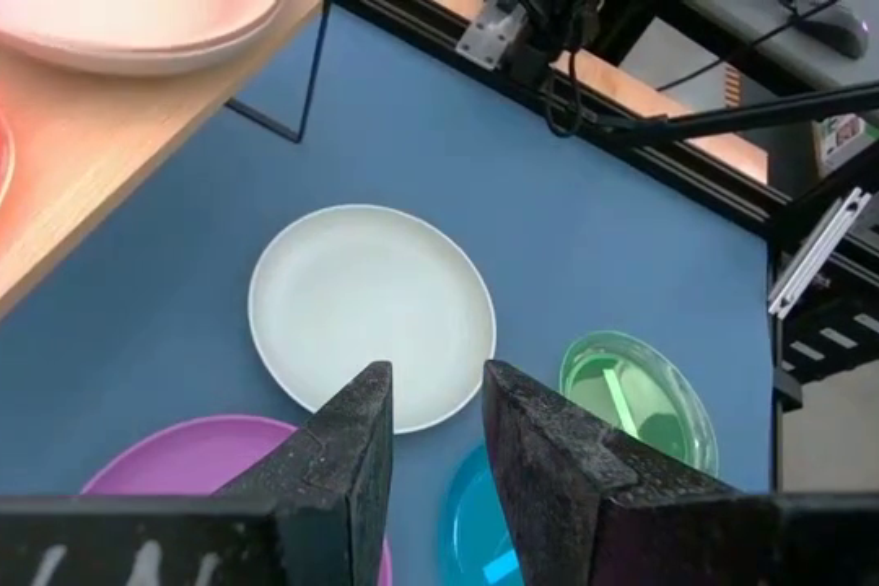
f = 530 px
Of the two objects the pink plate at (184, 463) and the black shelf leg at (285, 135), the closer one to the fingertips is the pink plate.
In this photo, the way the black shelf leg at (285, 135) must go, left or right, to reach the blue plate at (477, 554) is right.
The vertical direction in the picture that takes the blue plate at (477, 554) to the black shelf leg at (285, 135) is up.
